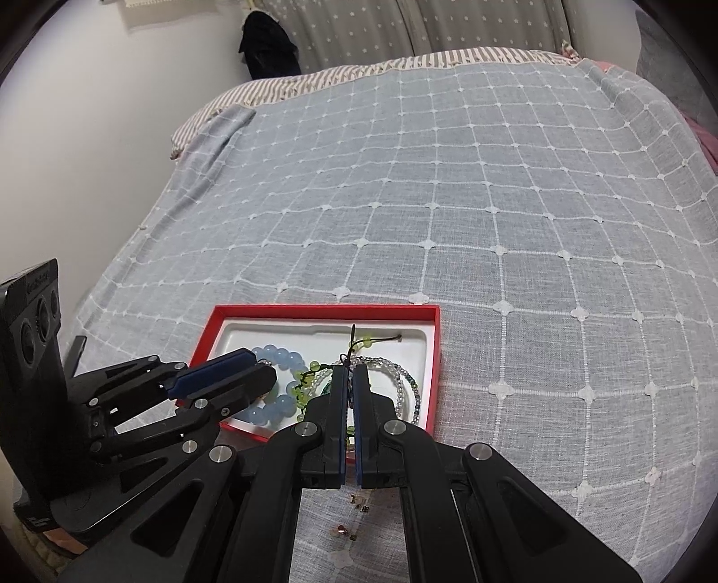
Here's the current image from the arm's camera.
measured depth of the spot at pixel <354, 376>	9 centimeters
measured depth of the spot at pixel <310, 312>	18 centimeters
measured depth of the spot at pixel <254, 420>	16 centimeters
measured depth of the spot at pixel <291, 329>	19 centimeters
